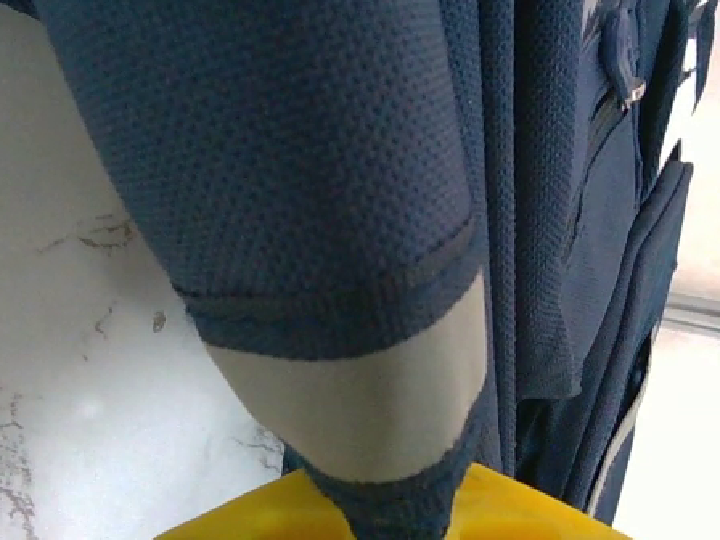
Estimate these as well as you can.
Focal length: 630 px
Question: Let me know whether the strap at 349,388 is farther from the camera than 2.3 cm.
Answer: Yep.

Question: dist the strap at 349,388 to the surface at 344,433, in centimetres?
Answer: The distance is about 0.5 cm.

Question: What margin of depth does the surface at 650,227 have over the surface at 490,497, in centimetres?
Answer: That's about 18.4 cm.

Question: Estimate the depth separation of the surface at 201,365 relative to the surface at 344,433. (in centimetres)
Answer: Roughly 11.7 cm.

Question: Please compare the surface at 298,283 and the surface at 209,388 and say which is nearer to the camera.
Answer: The surface at 298,283 is closer to the camera.

